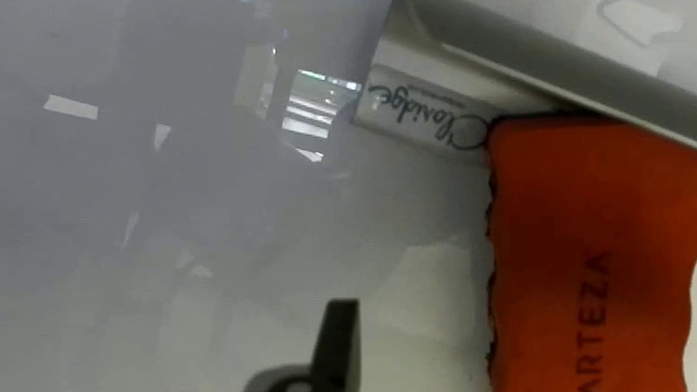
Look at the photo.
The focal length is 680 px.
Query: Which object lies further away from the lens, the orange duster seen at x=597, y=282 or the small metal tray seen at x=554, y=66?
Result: the orange duster
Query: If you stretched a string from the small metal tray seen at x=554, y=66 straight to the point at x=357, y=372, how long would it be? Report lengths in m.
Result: ~0.077 m
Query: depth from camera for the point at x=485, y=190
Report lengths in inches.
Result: ~7.8 in
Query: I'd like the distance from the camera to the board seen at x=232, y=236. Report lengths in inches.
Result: ~8.2 in
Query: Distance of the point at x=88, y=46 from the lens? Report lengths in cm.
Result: ~19.6 cm
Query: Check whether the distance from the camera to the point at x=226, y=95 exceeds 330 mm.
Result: no
